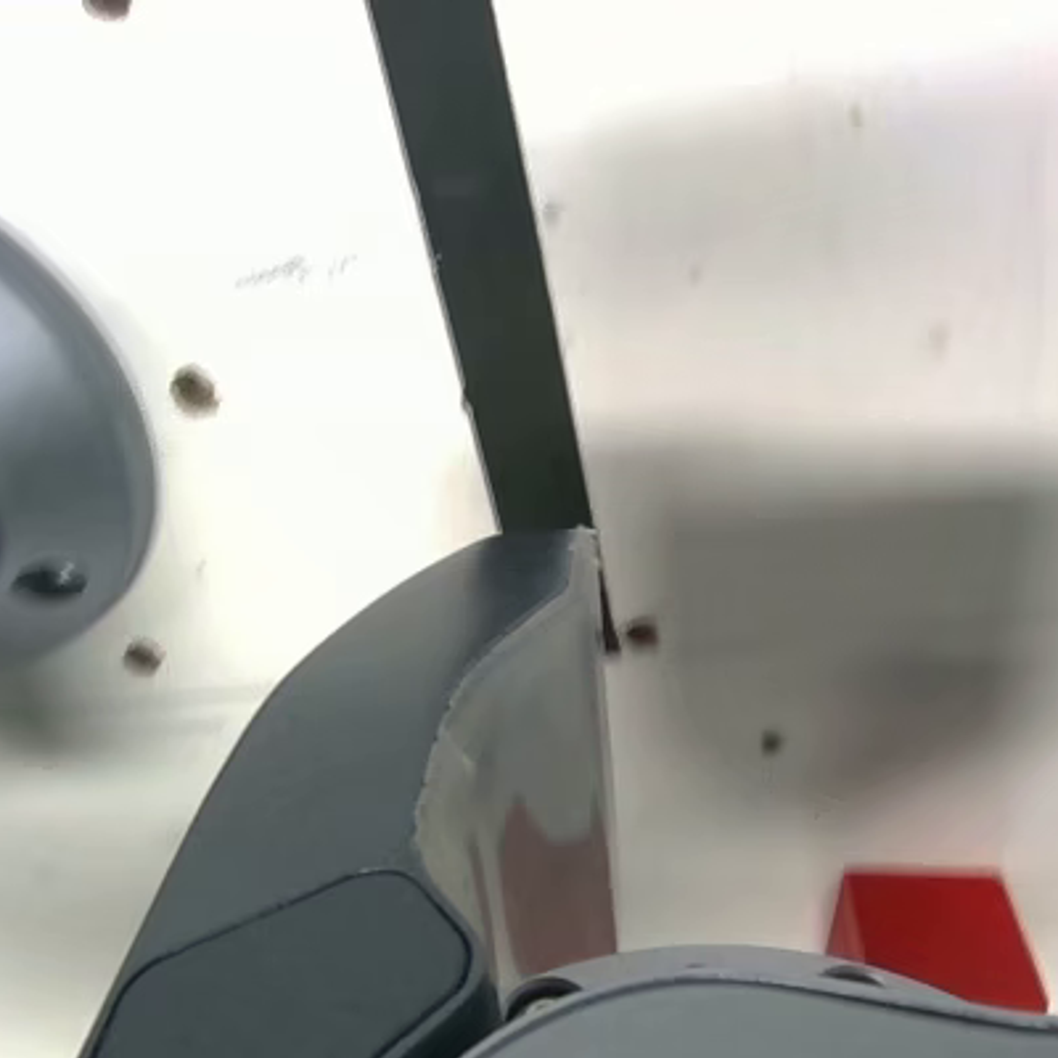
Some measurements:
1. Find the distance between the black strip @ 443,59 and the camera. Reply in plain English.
Estimated at 16.5 centimeters.
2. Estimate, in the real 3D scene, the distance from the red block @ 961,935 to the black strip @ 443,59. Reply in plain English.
I'd say 21.8 centimeters.
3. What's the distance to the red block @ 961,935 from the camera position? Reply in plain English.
Maybe 25.0 centimeters.
